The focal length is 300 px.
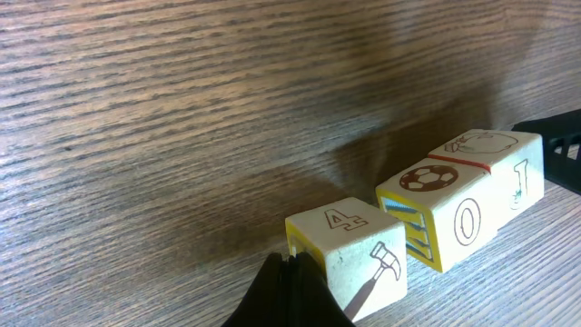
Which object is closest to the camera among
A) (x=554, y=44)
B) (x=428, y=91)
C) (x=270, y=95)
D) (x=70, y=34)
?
(x=70, y=34)

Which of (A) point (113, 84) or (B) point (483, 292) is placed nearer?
(A) point (113, 84)

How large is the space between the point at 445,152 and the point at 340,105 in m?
0.052

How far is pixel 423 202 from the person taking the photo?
0.333 ft

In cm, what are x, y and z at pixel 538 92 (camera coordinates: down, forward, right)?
(-3.9, 15.8, 13.4)

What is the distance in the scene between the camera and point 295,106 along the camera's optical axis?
0.104 m

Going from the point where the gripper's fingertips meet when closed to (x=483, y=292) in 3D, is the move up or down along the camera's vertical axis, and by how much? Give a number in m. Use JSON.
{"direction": "down", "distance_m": 0.041}

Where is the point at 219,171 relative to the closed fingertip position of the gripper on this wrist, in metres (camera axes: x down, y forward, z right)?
(-0.031, 0.002, -0.023)

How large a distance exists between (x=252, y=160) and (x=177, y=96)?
0.031 meters

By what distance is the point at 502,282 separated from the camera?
177 mm

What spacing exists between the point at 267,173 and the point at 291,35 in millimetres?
48

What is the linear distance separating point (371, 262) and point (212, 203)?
0.177 feet

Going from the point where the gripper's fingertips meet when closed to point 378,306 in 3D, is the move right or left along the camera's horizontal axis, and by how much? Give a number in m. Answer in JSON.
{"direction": "right", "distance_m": 0.029}

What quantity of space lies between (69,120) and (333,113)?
0.082m

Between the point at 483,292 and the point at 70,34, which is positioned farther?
the point at 483,292

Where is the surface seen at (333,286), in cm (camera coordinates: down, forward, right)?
(3.5, 8.5, 1.2)

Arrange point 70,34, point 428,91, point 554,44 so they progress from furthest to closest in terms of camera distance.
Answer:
point 554,44, point 428,91, point 70,34

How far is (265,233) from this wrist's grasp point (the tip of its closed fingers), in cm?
1.7

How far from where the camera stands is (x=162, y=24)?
0.274 feet

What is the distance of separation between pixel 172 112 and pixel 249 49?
31 mm

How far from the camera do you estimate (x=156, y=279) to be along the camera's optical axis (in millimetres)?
96

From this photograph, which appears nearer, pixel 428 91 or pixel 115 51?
pixel 115 51

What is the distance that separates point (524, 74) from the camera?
15.1 cm

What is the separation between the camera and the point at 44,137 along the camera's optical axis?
0.077 m

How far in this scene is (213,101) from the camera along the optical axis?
0.093 meters

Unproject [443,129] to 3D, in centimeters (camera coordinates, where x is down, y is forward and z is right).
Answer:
(-1.6, 13.4, 7.0)

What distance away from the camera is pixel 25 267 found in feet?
0.266
